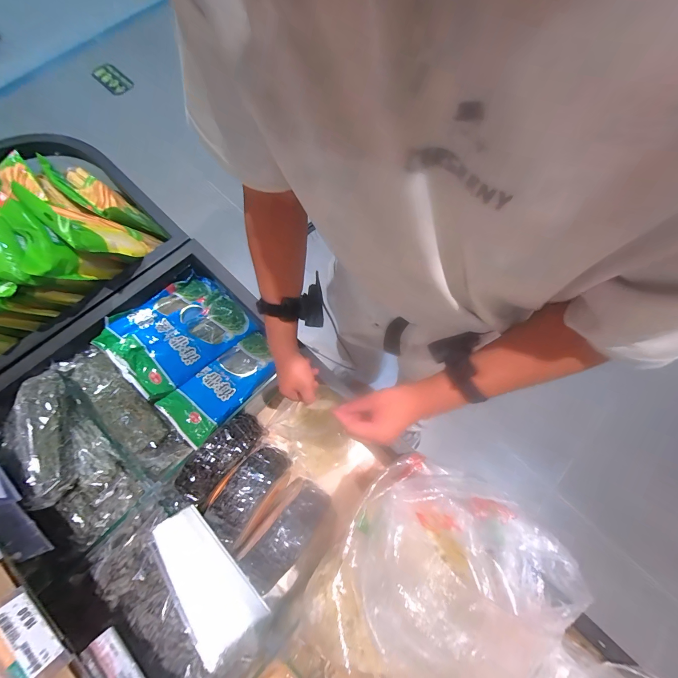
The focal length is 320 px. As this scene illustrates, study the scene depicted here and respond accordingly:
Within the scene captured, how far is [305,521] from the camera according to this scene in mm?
573

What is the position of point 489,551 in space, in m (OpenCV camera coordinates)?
(0.247, 0.348, 0.526)

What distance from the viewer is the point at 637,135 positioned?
16.9 centimetres

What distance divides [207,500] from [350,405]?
331 millimetres

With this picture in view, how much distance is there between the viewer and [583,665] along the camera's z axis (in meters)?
0.596

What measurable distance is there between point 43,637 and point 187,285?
2.099ft

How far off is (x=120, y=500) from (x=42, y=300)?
43.1 cm

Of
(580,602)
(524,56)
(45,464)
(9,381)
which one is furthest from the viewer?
(9,381)

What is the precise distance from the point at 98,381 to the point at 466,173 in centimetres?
76.5

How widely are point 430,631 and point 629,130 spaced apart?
1.667 feet

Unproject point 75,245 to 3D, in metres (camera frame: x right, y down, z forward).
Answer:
(-0.493, -0.176, 0.602)

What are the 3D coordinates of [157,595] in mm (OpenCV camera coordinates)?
(-310, 440, 549)

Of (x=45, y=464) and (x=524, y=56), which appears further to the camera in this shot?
(x=45, y=464)

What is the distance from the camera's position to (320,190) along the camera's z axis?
0.307 meters

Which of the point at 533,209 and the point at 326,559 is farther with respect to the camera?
the point at 326,559

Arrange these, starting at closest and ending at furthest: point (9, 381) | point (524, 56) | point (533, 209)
point (524, 56) < point (533, 209) < point (9, 381)

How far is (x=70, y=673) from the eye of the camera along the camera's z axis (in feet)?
1.146

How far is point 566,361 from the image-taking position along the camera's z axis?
0.350 meters

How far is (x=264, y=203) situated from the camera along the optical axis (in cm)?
42.6

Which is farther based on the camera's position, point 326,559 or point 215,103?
point 326,559

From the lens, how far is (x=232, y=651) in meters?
0.535

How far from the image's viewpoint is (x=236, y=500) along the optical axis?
561mm

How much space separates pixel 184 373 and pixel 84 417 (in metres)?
0.235
